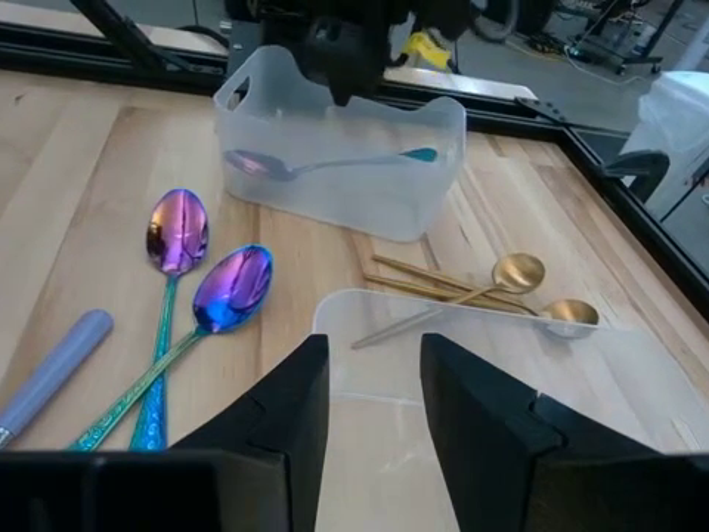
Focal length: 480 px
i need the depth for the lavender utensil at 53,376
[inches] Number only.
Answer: 10
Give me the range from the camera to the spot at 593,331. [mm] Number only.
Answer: 373
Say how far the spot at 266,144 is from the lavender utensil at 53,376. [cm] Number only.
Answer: 21
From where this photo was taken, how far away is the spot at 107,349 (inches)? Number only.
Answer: 11
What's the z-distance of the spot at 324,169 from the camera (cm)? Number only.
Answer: 37
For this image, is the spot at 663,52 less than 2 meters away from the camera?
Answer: no
